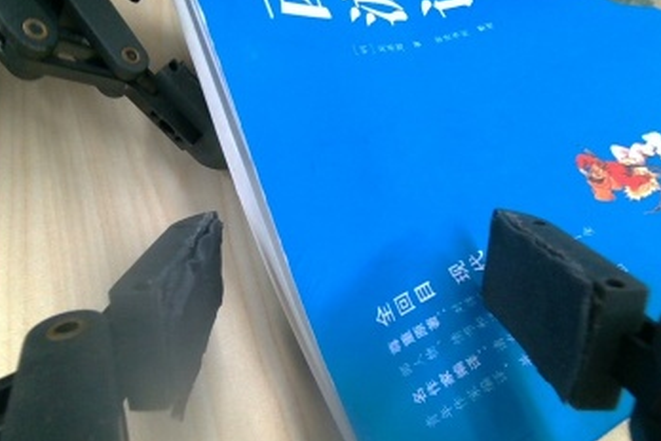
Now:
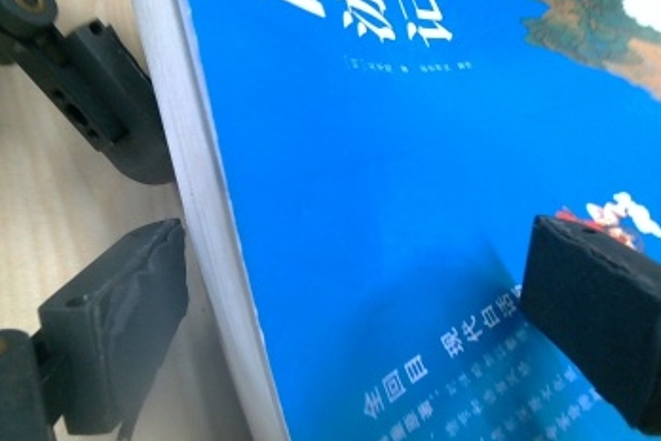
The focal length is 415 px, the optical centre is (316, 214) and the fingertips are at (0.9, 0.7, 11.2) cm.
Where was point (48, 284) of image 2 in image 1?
[146, 238]
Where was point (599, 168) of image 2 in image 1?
[632, 112]
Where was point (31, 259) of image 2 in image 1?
[132, 220]
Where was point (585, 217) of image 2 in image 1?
[609, 158]
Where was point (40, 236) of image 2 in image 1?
[137, 203]
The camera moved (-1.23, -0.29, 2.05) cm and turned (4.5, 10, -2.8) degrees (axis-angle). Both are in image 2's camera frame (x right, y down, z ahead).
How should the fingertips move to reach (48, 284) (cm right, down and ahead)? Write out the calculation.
Match in image 1: (146, 238)
Lens distortion: small
With the camera's turn undone = (146, 238) rotated by (-4.5, -10, 2.8) degrees = (50, 264)
Parallax in y = 264 - 284 = -20 px
Pixels from centre = 264 - 214 = 50 px
Depth = (focal length × move down - pixels from centre × move ahead) / parallax = (415 × (-0.29) - 50 × 2.05) / (-20) = (-120.35 - 102.5) / (-20) = -222.85 / (-20) = 11.1 cm
Right of the camera = (x - centre x) × depth / focal length = (48 - 316) × 11.1 / 415 = -7.2 cm
Down from the camera = (y - centre y) × depth / focal length = (284 - 214) × 11.1 / 415 = 1.9 cm
Offset = (right, down, depth) - fingertips = (-7.2, 1.9, 11.1) - (0.9, 0.7, 11.2) = (-8.1, 1.2, -0.1) cm
Is that point where the fingertips would close? no
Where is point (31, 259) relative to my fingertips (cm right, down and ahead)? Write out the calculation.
Match in image 1: (132, 220)
Lens distortion: small
With the camera's turn undone = (132, 220) rotated by (-4.5, -10, 2.8) degrees = (35, 243)
Parallax in y = 243 - 259 = -16 px
Pixels from centre = 243 - 214 = 29 px
Depth = (focal length × move down - pixels from centre × move ahead) / parallax = (415 × (-0.29) - 29 × 2.05) / (-16) = (-120.35 - 59.45) / (-16) = -179.8 / (-16) = 11.2 cm
Right of the camera = (x - centre x) × depth / focal length = (31 - 316) × 11.2 / 415 = -7.7 cm
Down from the camera = (y - centre y) × depth / focal length = (259 - 214) × 11.2 / 415 = 1.2 cm
Offset = (right, down, depth) - fingertips = (-7.7, 1.2, 11.2) - (0.9, 0.7, 11.2) = (-8.6, 0.5, 0.0) cm
Is that point where the fingertips would close? no
